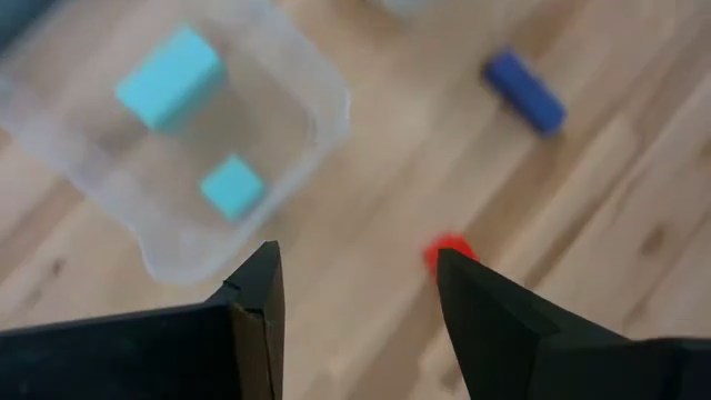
[request] What's the depth to the spot at 250,187? (in meters)
[reply] about 0.228m
[request] Compare the depth of the spot at 150,81 and the spot at 481,46; which is closer to the camera?
[reply] the spot at 150,81
[request] What's the as-the-crow-flies distance from the spot at 250,187 to the spot at 481,46? (in meters)
[reply] about 0.214m
[request] Find the distance between the spot at 390,342 and the spot at 150,81. (in meters)
[reply] about 0.249m
[request] What distance is there between the spot at 314,370 and the spot at 389,319? (in meters)
[reply] about 0.069m
[request] Could you estimate how far the spot at 314,370 is from the camera? (in meters)
[reply] about 0.276m
